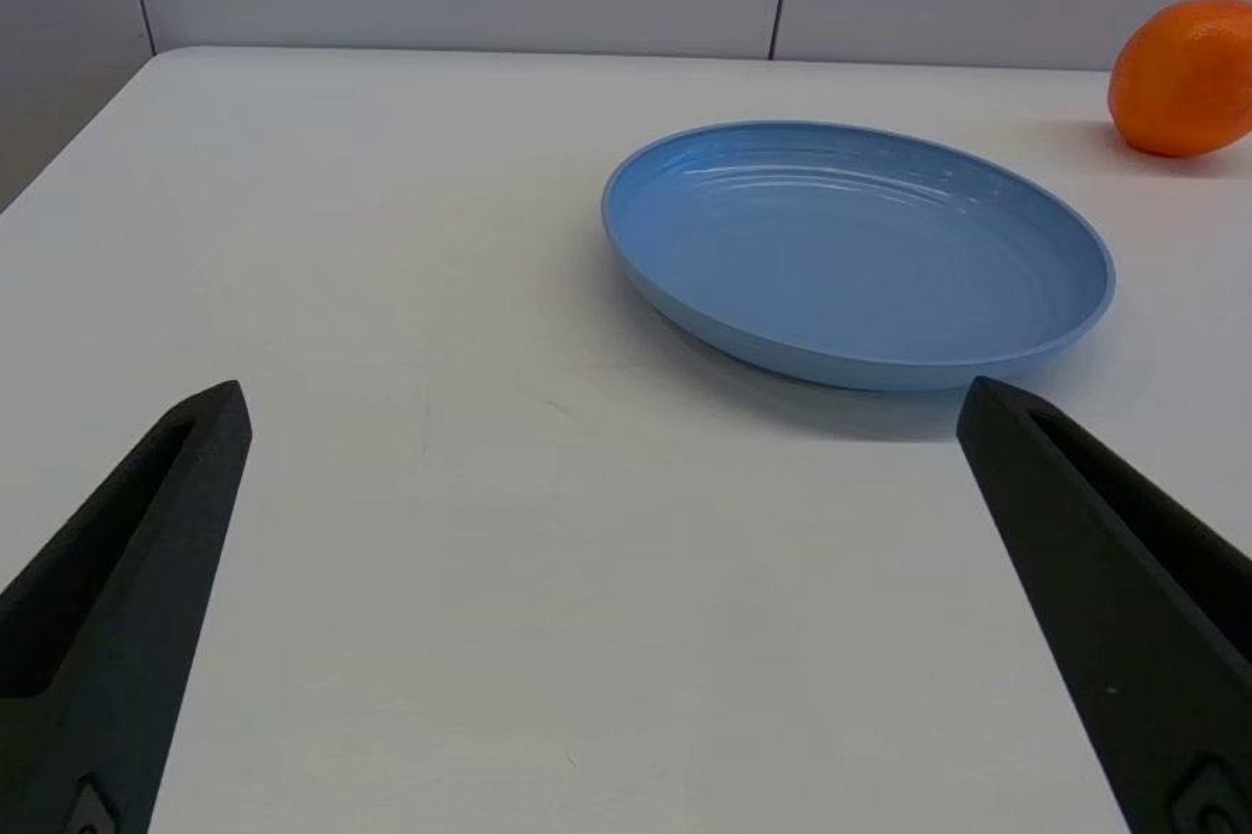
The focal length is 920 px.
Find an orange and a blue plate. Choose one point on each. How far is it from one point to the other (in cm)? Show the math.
Orange: at (1205, 60), depth ~ 44.6 cm
Blue plate: at (840, 247), depth ~ 40.0 cm
Difference in the image plane ~ 22.1 cm
Depth difference = 44.6 - 40.0 = 4.6 cm
Straight-line distance = sqrt(difference in the image plane**2 + depth difference**2) = sqrt(22.1**2 + 4.6**2) = 22.6 cm
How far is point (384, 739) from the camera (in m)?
0.224
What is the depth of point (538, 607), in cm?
25.5
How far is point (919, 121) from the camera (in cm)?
52.3
